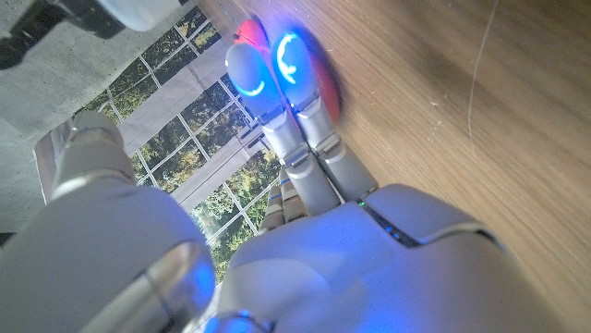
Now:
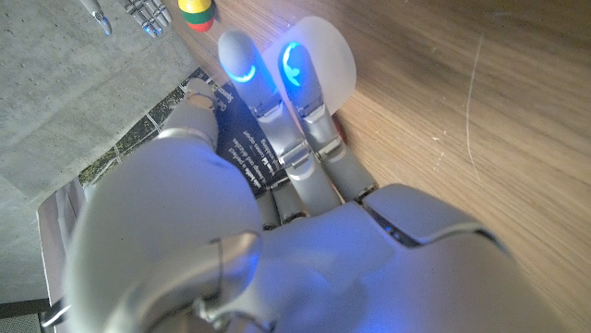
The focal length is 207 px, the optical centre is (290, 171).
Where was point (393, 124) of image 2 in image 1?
[391, 83]
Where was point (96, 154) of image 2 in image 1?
[89, 96]
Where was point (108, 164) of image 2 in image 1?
[101, 107]
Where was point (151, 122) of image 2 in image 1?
[145, 66]
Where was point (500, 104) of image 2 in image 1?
[515, 61]
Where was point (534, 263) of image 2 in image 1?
[513, 247]
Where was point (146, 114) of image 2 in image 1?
[139, 56]
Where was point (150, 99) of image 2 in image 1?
[142, 39]
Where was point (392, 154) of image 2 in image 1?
[387, 119]
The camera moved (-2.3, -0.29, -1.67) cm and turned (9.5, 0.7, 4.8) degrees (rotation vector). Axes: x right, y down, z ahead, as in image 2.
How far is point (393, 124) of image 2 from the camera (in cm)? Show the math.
Same point in image 1: (391, 83)
Lens distortion: small, but non-square pixels can throw off triangulation
Estimated depth ≈ 21.1 cm
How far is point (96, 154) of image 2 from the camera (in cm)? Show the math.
Same point in image 1: (89, 96)
Lens distortion: small, but non-square pixels can throw off triangulation
Estimated depth ≈ 92.3 cm
